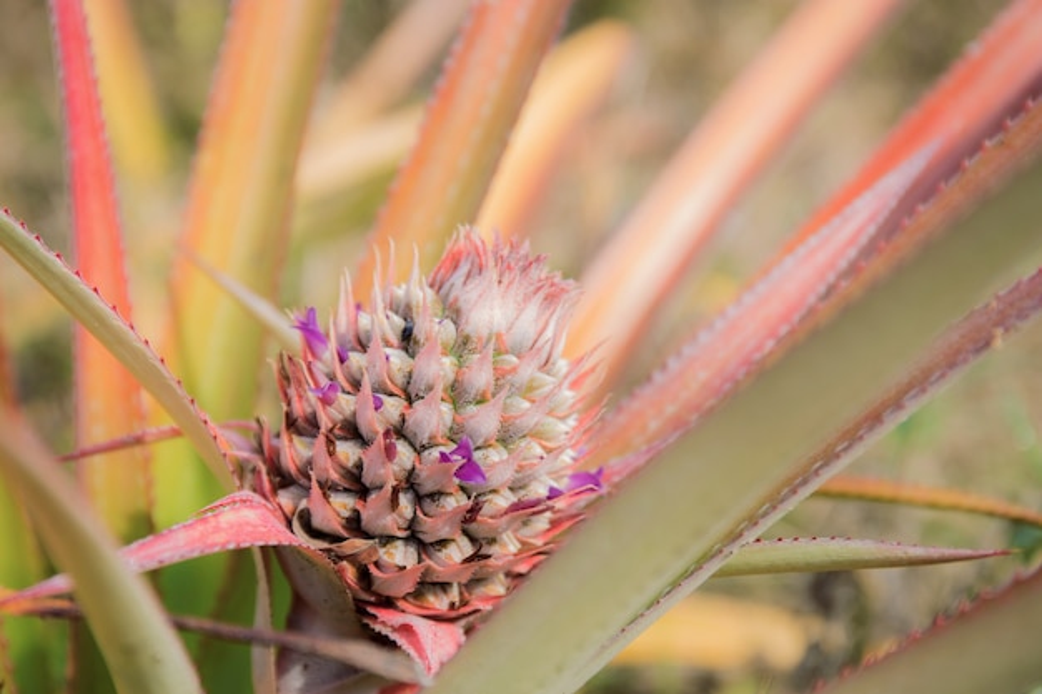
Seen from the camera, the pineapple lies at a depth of 15 inches.
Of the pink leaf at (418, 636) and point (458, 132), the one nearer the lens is the pink leaf at (418, 636).
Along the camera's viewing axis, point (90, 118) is 17 inches out.
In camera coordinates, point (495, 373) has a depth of 16 inches.
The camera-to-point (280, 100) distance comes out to 19 inches.
